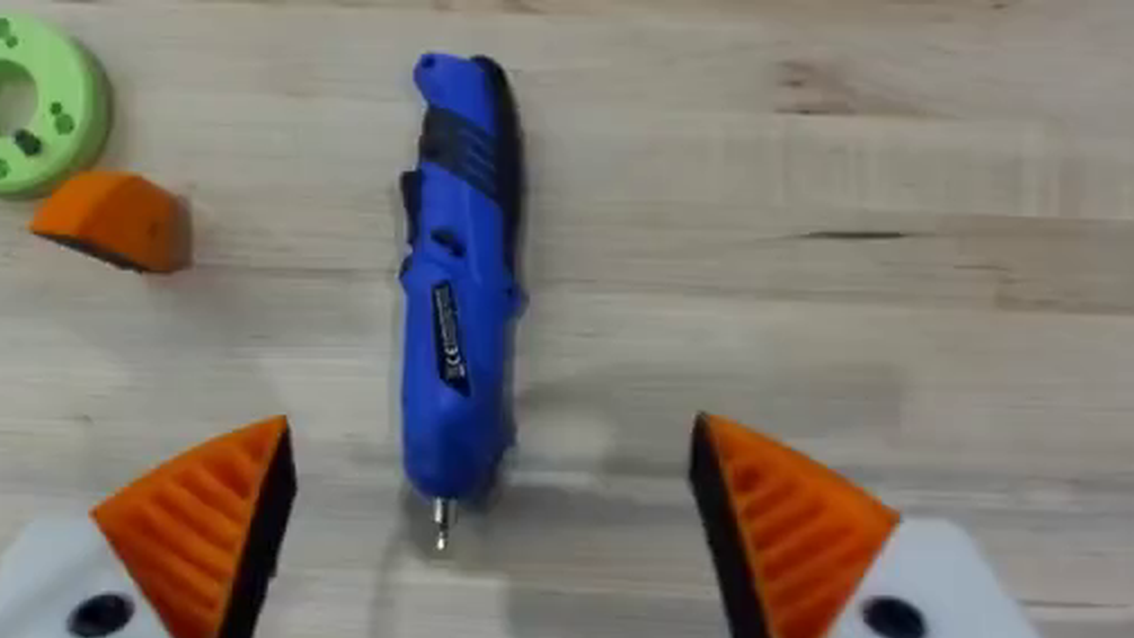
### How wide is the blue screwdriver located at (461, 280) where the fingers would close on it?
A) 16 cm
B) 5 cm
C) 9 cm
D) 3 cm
B) 5 cm

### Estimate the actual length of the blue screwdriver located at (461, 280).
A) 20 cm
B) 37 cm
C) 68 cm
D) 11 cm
A) 20 cm

